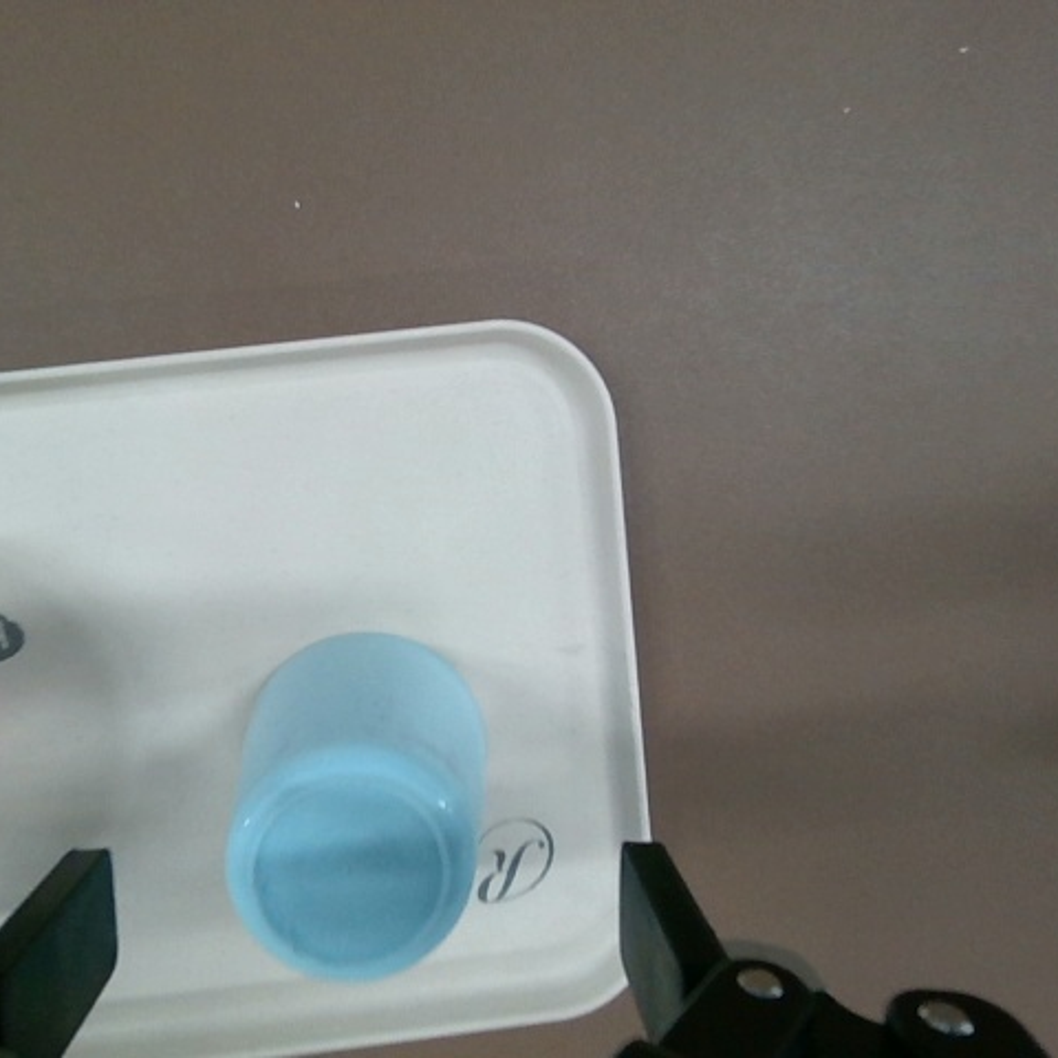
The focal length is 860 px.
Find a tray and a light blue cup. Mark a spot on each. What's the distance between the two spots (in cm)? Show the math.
Tray: at (133, 530), depth ~ 26.1 cm
Light blue cup: at (353, 843), depth ~ 18.3 cm
Gap across the image ~ 10.0 cm
Depth gap = 26.1 - 18.3 = 7.8 cm
Total distance = sqrt(gap across the image**2 + depth gap**2) = sqrt(10.0**2 + 7.8**2) = 12.7 cm
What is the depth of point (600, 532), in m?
0.266
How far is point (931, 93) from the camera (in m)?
0.260
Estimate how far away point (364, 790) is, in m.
0.181
